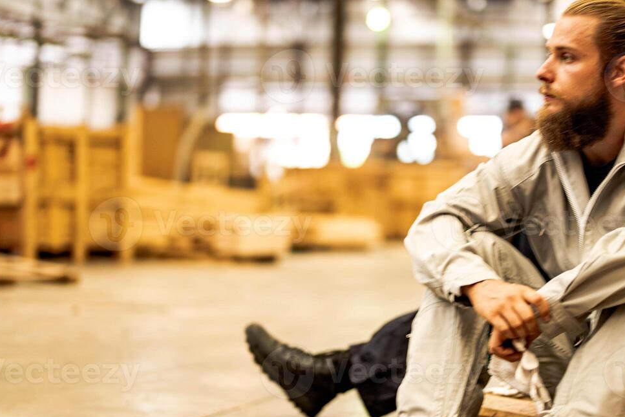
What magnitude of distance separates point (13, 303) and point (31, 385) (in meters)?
3.16

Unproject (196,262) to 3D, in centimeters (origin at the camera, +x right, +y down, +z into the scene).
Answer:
(-146, 67, 1194)

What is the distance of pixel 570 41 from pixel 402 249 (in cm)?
1458

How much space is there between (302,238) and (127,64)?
18369 millimetres

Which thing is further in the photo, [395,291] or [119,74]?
[119,74]

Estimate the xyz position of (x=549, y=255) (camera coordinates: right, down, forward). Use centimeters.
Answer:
(65, 13, 257)

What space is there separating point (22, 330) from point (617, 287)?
426 cm

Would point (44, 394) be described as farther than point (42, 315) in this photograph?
No

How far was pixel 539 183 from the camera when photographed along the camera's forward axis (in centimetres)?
257

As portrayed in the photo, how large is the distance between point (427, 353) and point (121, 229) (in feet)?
30.9

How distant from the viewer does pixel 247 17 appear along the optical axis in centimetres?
3213

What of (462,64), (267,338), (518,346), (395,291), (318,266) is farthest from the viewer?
(462,64)

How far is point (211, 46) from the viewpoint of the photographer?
106ft

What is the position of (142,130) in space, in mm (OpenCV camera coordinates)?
(-2582, -1176, 14541)

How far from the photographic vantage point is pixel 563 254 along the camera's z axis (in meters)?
2.52

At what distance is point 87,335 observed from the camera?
17.9ft

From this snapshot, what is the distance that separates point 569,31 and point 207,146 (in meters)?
13.1

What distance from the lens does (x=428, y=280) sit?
93.2 inches

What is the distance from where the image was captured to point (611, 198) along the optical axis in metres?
2.46

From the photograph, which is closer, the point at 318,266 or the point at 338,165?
the point at 318,266

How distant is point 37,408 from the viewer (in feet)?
11.6

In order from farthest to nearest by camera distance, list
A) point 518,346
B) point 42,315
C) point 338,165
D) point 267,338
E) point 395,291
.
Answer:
point 338,165
point 395,291
point 42,315
point 267,338
point 518,346

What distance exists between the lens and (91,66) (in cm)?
2870
